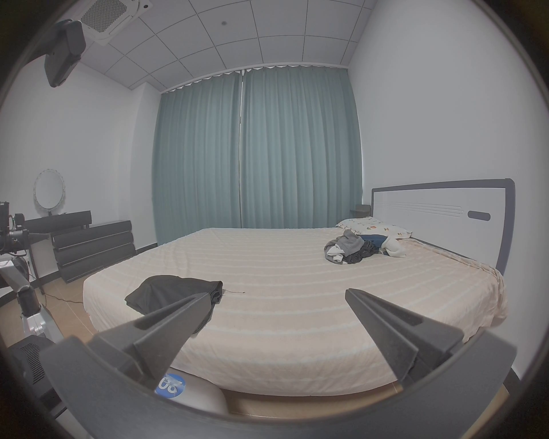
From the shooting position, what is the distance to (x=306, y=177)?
75.05 inches

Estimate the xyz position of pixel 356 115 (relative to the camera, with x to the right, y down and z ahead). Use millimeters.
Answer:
(1195, -1501, 1700)

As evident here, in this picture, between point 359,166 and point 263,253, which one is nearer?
point 263,253

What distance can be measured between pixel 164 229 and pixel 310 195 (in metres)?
2.422

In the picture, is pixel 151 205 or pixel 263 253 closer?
pixel 263 253

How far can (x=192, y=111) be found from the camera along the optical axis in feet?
6.169

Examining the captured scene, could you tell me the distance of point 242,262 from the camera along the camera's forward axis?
29.69 inches

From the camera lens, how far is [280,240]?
1182 millimetres

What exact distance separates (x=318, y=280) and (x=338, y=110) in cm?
227.0

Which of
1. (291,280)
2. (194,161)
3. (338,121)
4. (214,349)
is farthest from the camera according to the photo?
(194,161)

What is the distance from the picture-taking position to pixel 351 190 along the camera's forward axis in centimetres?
189.3

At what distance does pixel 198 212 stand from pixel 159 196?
0.853m

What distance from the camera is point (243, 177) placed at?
197.2cm

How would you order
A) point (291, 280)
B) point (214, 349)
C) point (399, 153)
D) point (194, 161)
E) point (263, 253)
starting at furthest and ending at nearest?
point (194, 161) > point (399, 153) > point (263, 253) > point (291, 280) > point (214, 349)

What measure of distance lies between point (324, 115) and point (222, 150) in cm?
152.3

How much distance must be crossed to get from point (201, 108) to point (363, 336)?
9.649 ft

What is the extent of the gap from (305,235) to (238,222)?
1.085 meters

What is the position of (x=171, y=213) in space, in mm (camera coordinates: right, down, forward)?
(-1684, -109, 2123)

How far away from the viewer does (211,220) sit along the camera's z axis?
6.861 feet

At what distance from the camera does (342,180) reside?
6.163 feet

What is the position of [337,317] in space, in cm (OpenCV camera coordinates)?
(17.7, 27.5, 35.3)

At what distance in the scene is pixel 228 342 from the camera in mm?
284

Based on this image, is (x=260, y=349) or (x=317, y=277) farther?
(x=317, y=277)
